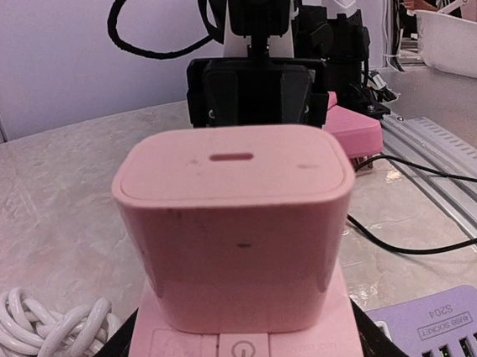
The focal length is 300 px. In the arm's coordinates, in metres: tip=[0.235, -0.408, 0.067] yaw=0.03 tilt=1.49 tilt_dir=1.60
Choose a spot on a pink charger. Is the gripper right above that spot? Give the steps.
Pink charger: pixel (235, 211)
Going straight down, the gripper lands at: (244, 314)
Error right in the picture ≈ 0.005 m, after correcting for the viewing angle (in raw pixels, the point is left of the landing spot)
Error up in the picture ≈ -0.020 m, after correcting for the viewing angle (in raw pixels, the point is above the landing spot)
Picture right, in the arm's axes = (cos(yaw), sin(yaw)) = (cos(0.03), sin(0.03)) = (1.000, 0.030)
Picture up, in the arm's axes = (-sin(yaw), cos(yaw)) = (-0.030, 1.000)
Move = error right × picture right + error up × picture up = 0.005 × (1.000, 0.030) + (-0.020) × (-0.030, 1.000) = (0.006, -0.020) m
Goal = tip + move = (0.235, -0.408) + (0.006, -0.020) = (0.241, -0.428) m
Distance to move = √(0.006² + (-0.020)²) = 0.021 m
Lined up (within 0.02 m)? 0.021 ≥ 0.02, so no
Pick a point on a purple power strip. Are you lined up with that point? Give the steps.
Purple power strip: pixel (446, 330)
Going straight down, the gripper lands at: (244, 314)
Error right in the picture ≈ 0.093 m
Error up in the picture ≈ -0.008 m
Picture right, in the arm's axes = (cos(yaw), sin(yaw)) = (cos(0.03), sin(0.03)) = (1.000, 0.030)
Picture up, in the arm's axes = (-sin(yaw), cos(yaw)) = (-0.030, 1.000)
Move = error right × picture right + error up × picture up = 0.093 × (1.000, 0.030) + (-0.008) × (-0.030, 1.000) = (0.093, -0.005) m
Goal = tip + move = (0.235, -0.408) + (0.093, -0.005) = (0.328, -0.413) m
Distance to move = √(0.093² + (-0.005)²) = 0.093 m
Lined up (within 0.02 m)? 0.093 ≥ 0.02, so no
